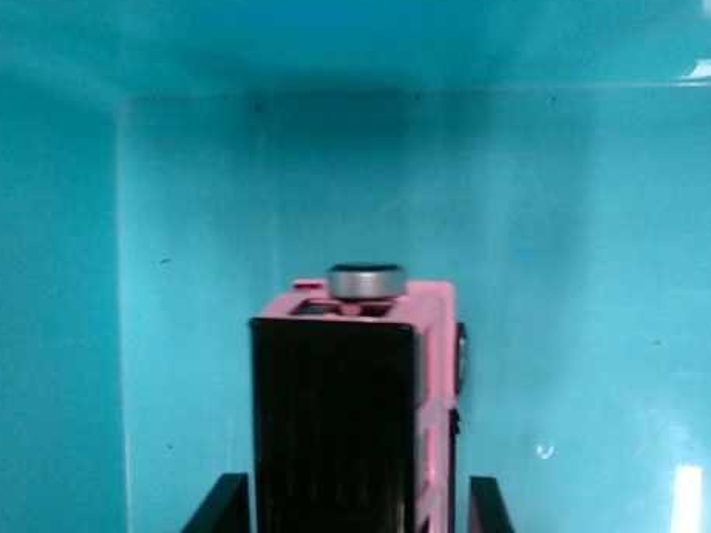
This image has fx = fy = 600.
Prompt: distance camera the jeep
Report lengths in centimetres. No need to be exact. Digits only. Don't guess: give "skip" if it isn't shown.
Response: 13

